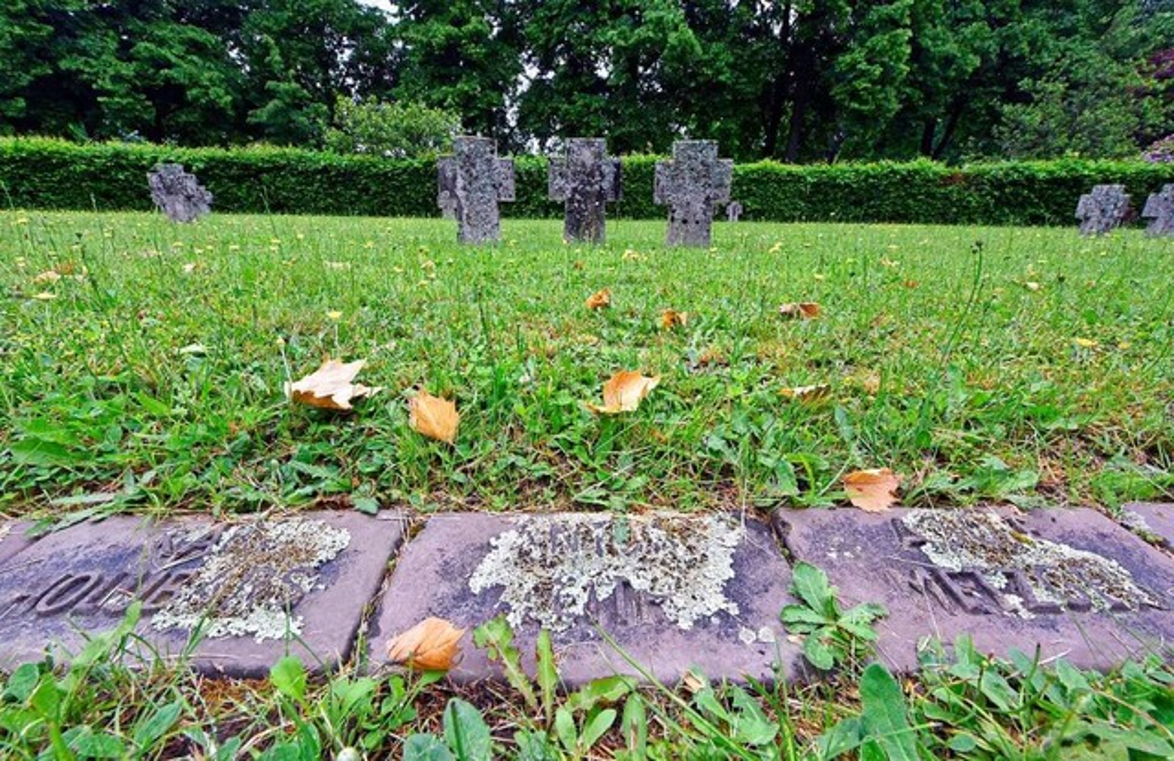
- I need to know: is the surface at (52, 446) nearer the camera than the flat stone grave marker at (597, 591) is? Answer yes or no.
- No
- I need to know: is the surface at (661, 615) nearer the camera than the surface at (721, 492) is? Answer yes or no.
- Yes
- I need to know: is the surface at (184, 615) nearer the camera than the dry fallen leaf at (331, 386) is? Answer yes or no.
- Yes
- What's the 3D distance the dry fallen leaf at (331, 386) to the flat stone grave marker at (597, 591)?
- 520 millimeters
